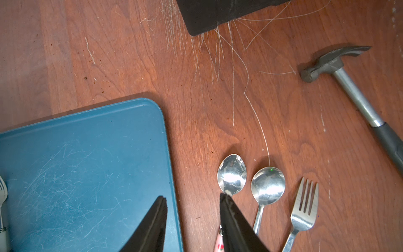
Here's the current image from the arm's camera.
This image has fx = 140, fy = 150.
How deep is the oval spoon at column 232, row 174 relative to the fingertips, in the gripper's pointing direction? A rough figure will do. about 7 cm
Robot, how far up or down in your own frame do you need to shift to line up with the hammer at column 349, row 86? A rough figure will do. up 5 cm
Question for the scene: gripper goes 2 cm ahead in its facing direction — is the round spoon at column 267, row 185 still beyond it? yep
